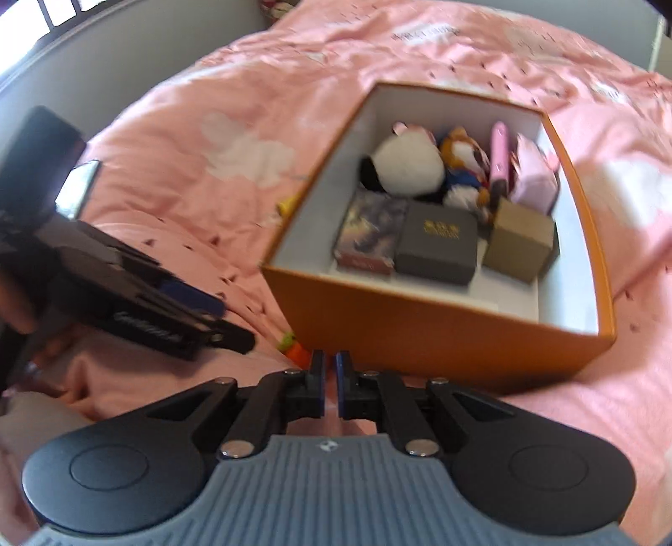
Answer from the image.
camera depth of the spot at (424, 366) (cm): 21
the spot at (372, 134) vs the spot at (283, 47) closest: spot at (372, 134)
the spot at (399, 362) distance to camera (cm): 22
